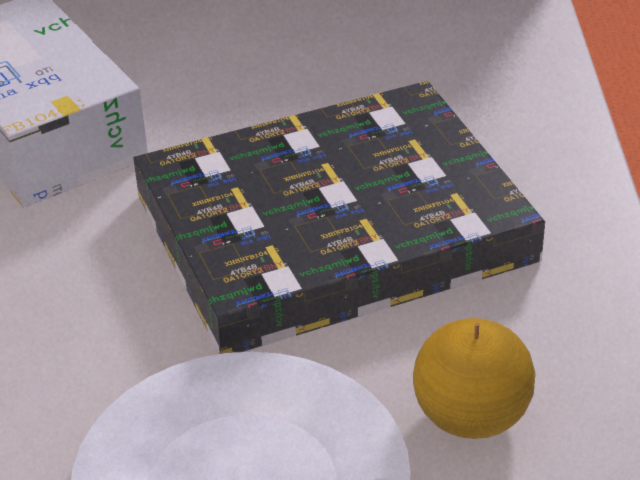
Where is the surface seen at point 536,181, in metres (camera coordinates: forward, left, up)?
(1.031, -0.151, 0.041)

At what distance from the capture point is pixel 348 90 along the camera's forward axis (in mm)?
1122

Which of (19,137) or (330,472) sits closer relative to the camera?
(330,472)

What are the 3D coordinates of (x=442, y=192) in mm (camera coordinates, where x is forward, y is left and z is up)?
(968, -80, 31)

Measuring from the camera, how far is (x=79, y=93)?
40.08 inches

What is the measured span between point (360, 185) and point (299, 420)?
18.7cm

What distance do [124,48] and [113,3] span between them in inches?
2.77

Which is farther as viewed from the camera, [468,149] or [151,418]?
[468,149]

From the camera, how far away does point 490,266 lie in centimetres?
94.9

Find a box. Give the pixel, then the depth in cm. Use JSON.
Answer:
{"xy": [333, 215], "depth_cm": 95.2}

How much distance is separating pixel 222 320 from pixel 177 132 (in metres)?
0.242

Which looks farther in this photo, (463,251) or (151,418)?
(463,251)

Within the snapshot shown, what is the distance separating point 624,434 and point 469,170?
0.220 metres

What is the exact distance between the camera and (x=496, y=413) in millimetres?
815

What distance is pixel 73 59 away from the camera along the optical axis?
105.0 cm

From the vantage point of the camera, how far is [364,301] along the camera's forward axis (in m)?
0.924

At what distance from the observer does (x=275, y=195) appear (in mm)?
970

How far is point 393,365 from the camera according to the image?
898mm
